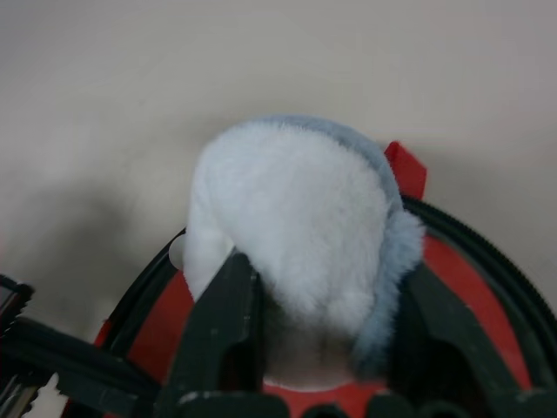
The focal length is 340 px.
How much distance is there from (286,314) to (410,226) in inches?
1.36

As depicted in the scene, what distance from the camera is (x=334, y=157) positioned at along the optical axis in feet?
0.25

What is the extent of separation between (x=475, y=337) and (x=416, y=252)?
0.064 ft

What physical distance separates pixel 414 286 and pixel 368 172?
0.03 m

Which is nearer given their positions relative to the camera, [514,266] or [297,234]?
[297,234]

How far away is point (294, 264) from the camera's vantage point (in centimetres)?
6.8

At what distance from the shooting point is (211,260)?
0.302 feet

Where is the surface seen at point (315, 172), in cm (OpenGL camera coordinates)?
(0.9, 0.8, -7.6)

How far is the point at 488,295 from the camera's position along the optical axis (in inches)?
4.51

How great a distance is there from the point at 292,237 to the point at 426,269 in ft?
0.10

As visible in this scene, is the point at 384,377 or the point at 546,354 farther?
the point at 546,354

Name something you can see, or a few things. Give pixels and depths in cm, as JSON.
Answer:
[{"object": "white fluffy ball", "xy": [291, 218], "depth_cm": 7.1}]

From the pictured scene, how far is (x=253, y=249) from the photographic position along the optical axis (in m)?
0.07

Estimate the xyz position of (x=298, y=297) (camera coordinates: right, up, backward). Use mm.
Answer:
(5, -17, -67)

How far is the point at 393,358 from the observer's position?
6.9 centimetres

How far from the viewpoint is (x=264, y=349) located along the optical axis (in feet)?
0.23

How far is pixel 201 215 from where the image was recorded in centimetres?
9.5
